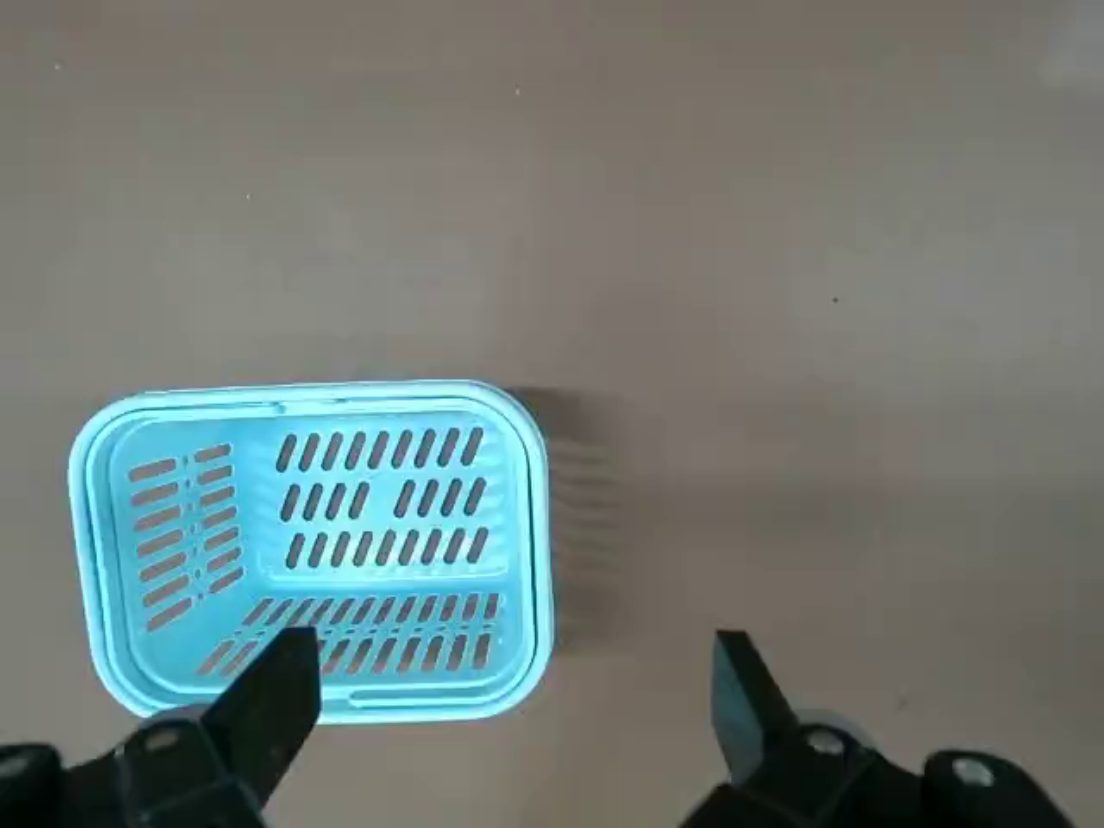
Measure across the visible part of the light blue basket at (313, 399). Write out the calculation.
Actual size ~ 32.4 cm
Edges: (78, 565), (548, 544)
Size in pixels = sqrt((548 - 78)**2 + (565 - 544)**2) = 470 px
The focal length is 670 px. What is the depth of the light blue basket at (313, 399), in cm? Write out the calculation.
Depth = focal length * actual size / size in pixels = 670 * 32.4 / 470 = 46.2 cm
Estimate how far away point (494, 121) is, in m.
0.587
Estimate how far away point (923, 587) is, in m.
0.629
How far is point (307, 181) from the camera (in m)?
0.596
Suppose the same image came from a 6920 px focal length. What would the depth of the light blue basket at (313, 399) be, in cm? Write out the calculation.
Depth = focal length * actual size / size in pixels = 6920 * 32.4 / 470 = 477.0 cm
